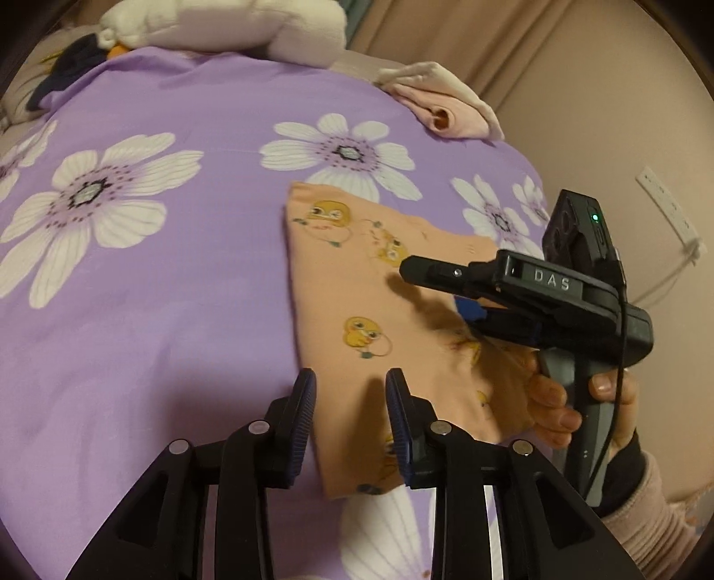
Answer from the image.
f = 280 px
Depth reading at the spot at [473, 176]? 0.469 m
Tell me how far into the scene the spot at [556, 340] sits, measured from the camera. 0.141 m
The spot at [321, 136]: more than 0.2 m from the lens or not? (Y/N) Y
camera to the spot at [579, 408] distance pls 0.121 m
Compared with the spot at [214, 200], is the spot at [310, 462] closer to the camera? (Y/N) Y
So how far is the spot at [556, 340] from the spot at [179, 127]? 0.457 m
